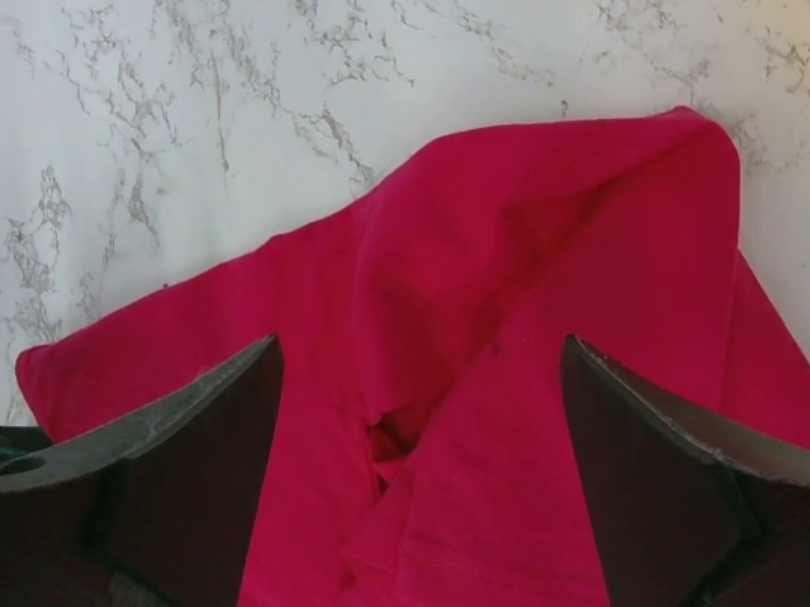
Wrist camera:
1. Q: how far are the fingertips from the red cloth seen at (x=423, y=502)? No need to be exact.
Straight-line range from the fingertips to the red cloth: 129 mm.
